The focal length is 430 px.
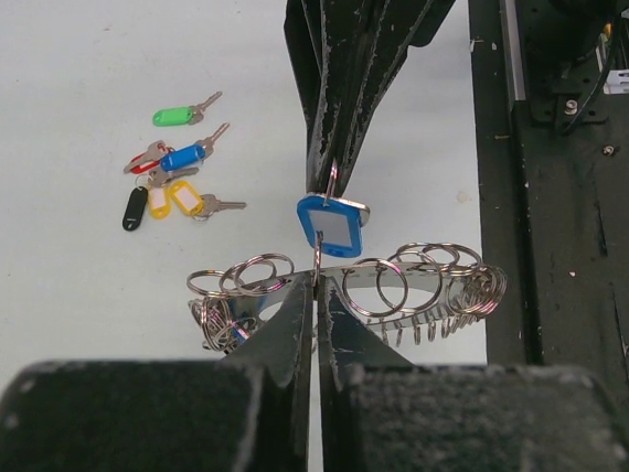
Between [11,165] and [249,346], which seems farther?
[11,165]

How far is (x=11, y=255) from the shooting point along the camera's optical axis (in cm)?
45.4

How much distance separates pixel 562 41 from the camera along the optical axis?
0.41m

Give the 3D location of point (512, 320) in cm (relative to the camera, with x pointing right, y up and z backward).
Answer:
(16.6, -7.1, -35.8)

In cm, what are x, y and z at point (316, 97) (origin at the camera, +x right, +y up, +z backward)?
(0.1, 5.2, -16.1)

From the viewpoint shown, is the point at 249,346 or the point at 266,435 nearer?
the point at 266,435

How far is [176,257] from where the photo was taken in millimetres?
423

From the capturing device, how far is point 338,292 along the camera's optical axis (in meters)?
0.13

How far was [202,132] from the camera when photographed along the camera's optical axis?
47.9 centimetres

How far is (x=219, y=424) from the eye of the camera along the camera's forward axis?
3.2 cm

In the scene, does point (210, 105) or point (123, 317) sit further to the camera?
point (210, 105)

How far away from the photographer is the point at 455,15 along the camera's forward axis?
0.49 m

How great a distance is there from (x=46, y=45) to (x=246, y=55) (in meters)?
0.29

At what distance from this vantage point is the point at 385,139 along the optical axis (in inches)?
17.39

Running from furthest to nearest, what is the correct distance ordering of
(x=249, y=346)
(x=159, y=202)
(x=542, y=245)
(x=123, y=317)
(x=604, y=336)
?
(x=159, y=202)
(x=123, y=317)
(x=542, y=245)
(x=604, y=336)
(x=249, y=346)

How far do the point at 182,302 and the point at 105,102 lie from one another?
0.936 ft

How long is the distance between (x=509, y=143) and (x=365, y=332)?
0.40 meters

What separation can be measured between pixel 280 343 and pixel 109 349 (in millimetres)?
365

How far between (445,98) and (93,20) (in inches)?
19.03

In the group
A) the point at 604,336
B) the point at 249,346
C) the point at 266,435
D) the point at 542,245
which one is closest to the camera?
the point at 266,435

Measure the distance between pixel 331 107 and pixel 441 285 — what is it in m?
0.08

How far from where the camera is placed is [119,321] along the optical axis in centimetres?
40.5

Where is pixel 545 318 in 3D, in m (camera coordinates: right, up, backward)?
(0.190, -0.067, -0.349)
